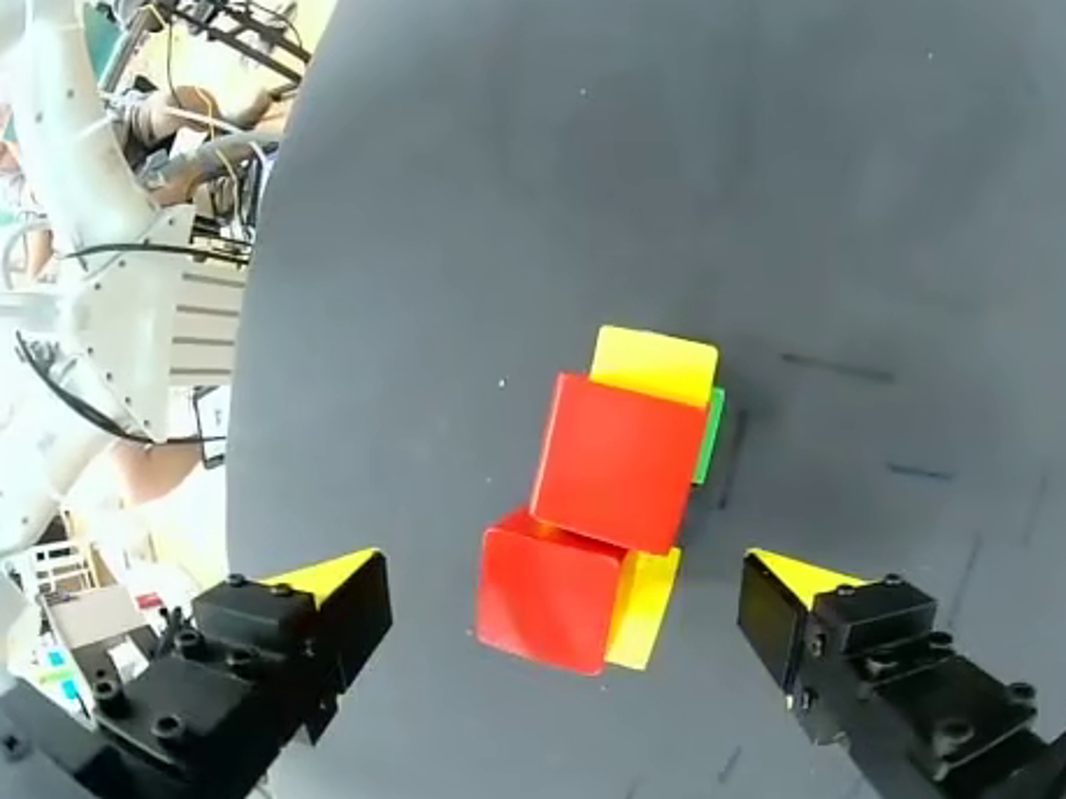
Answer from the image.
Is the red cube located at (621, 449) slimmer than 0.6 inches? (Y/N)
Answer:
N
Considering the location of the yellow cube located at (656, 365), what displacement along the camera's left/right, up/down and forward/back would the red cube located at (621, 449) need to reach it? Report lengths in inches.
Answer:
0.4 right / 0.7 up / 1.0 forward
